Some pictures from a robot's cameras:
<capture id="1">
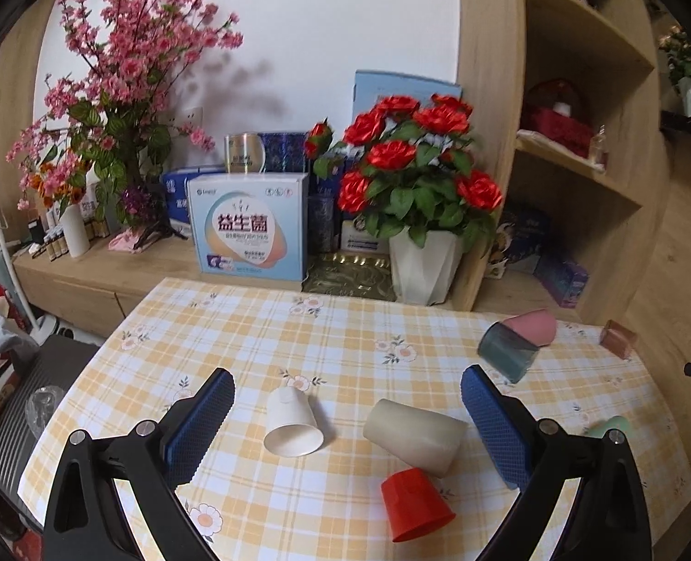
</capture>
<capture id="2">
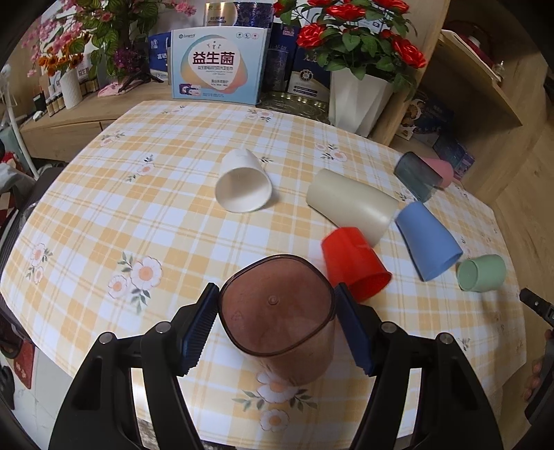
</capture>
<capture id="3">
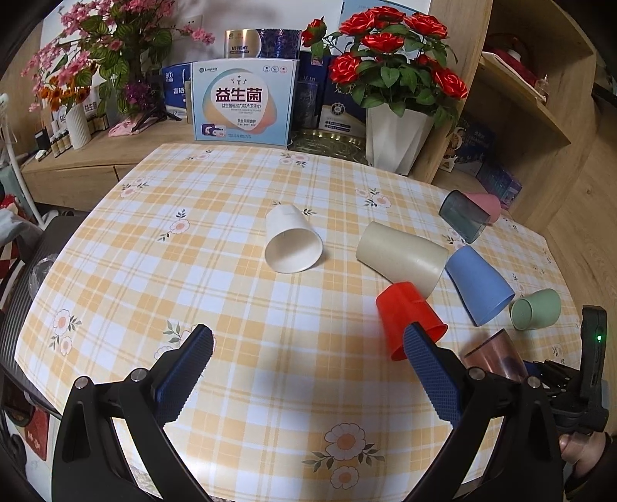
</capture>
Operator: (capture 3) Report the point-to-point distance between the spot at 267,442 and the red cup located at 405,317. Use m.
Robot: 0.173 m
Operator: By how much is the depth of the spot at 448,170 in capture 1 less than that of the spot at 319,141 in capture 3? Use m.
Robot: 0.241 m
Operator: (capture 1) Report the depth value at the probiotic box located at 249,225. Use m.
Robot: 0.593 m
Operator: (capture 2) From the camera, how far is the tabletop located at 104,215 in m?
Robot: 0.222 m
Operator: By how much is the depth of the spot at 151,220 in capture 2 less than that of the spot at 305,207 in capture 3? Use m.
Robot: 0.140 m
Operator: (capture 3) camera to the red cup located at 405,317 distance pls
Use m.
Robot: 0.207 m
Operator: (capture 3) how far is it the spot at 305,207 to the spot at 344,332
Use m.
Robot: 0.209 m
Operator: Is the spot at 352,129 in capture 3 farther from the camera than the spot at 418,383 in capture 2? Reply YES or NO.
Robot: YES
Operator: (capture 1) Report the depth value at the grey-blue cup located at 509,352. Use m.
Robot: 0.385 m
